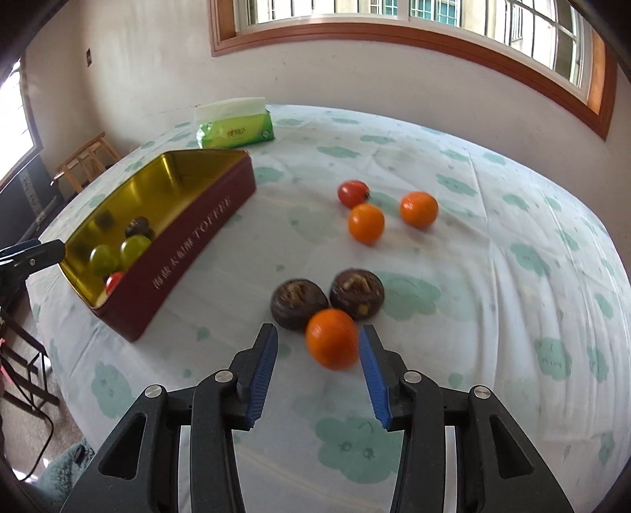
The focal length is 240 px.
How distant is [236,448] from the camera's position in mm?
115

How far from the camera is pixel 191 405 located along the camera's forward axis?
0.208 ft

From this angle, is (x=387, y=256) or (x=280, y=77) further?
(x=280, y=77)

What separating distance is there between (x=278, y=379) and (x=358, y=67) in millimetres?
847

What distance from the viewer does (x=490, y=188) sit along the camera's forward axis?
0.301 metres

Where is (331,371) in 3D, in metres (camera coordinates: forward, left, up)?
(0.150, -0.010, -0.069)

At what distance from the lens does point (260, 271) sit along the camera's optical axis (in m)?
0.205

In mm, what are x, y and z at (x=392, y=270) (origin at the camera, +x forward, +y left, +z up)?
(202, -65, -3)

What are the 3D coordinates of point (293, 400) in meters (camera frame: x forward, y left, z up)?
(0.138, 0.014, -0.085)

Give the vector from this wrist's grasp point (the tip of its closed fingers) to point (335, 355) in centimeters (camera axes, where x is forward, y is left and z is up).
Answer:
(0.2, -1.0, -1.4)

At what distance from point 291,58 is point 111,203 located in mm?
786

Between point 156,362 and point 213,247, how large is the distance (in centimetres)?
12.3

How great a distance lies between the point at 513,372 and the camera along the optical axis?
0.133 metres

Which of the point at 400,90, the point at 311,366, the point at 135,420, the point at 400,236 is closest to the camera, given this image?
the point at 135,420

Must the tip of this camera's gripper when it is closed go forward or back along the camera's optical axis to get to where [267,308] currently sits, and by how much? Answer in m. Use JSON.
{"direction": "forward", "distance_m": 0.053}

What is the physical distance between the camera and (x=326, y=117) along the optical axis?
47.9 centimetres

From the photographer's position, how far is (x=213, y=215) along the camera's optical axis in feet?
0.728

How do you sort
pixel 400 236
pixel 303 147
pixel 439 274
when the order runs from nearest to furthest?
pixel 439 274 < pixel 400 236 < pixel 303 147

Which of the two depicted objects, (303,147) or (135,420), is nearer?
(135,420)

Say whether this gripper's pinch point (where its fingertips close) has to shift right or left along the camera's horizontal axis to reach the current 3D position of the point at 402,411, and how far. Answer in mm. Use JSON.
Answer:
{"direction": "right", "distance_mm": 26}

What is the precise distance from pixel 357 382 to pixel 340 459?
54 millimetres

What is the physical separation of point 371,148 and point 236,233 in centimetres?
27.0

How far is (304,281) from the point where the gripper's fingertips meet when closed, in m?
0.049

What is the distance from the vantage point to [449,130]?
0.592 metres

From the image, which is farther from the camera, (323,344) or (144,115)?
(144,115)

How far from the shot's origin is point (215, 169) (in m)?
0.293

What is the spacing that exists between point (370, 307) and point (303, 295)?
0.153ft
